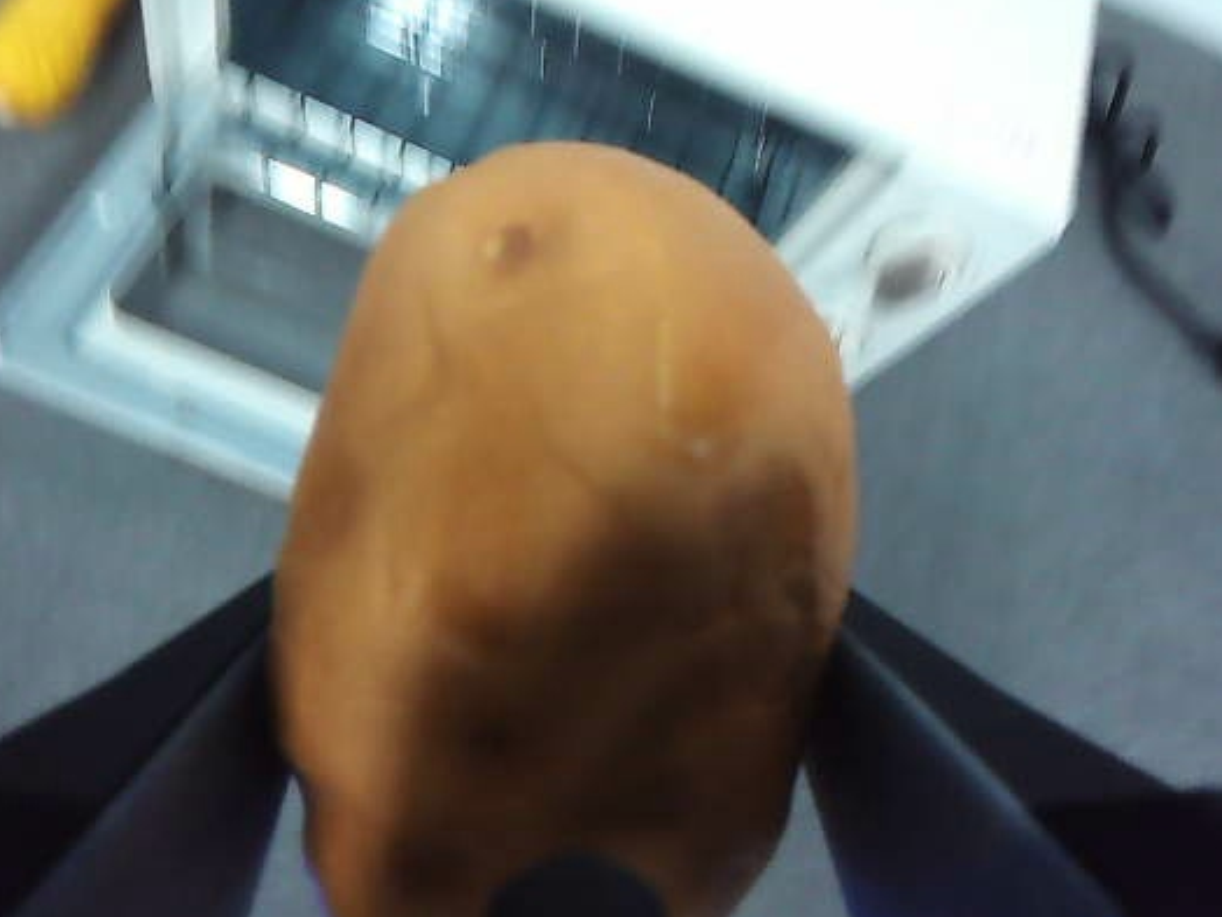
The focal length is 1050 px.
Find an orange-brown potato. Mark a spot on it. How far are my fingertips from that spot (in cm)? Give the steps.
Where the fingertips would meet: pixel (561, 582), depth ≈ 13.4 cm
Orange-brown potato: pixel (560, 593), depth ≈ 8.3 cm
Forward = object depth - fingertip depth = 8.3 - 13.4 = -5.1 cm
Right of the fingertips ≈ 0.0 cm
Down from the fingertips ≈ -0.9 cm
Total distance = √(forward² + right² + down²) = √((-5.1)² + 0.0² + (-0.9)²) = 5.2 cm
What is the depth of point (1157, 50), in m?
0.778
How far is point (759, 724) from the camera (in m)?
0.093
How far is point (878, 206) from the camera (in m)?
0.398
